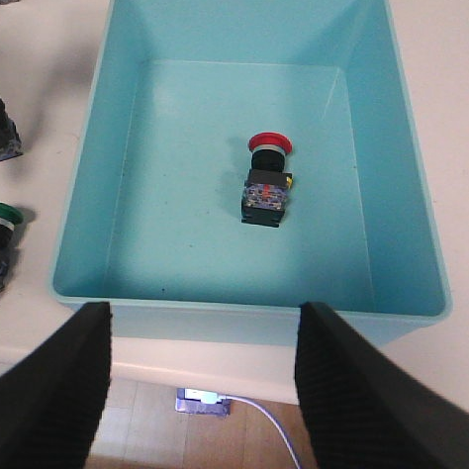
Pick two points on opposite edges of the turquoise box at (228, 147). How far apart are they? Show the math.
True size ≈ 23.1 cm
Edges: (83, 140), (418, 157)
Size in the image = √((418 − 83)² + (157 − 140)²) = 335 px
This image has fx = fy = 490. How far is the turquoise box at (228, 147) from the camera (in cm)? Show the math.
Depth = focal length × true size / size in the image = 490 × 23.1 / 335 = 33.8 cm
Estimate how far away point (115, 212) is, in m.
0.42
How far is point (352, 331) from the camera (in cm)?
9.9
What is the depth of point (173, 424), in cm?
107.4
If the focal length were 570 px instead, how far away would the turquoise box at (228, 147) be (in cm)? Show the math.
Depth = focal length × true size / size in the image = 570 × 23.1 / 335 = 39.3 cm
